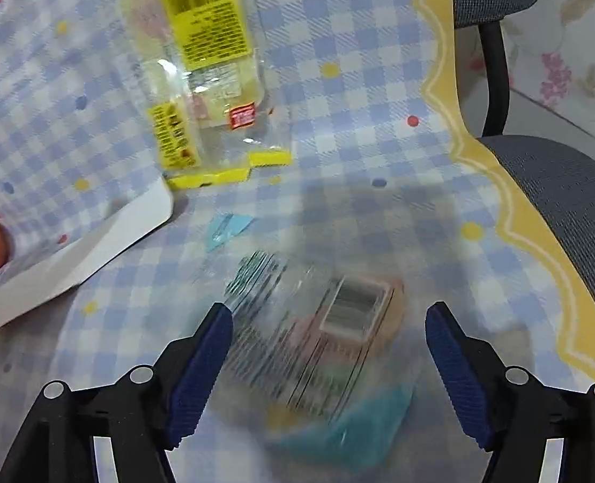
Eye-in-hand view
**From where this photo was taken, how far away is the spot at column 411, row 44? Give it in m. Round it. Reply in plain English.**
The z-distance from the camera to the spot at column 411, row 44 is 0.20 m.

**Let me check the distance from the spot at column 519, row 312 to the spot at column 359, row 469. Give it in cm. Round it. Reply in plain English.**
The actual distance between the spot at column 519, row 312 and the spot at column 359, row 469 is close to 10 cm.

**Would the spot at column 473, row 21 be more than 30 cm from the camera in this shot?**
No.

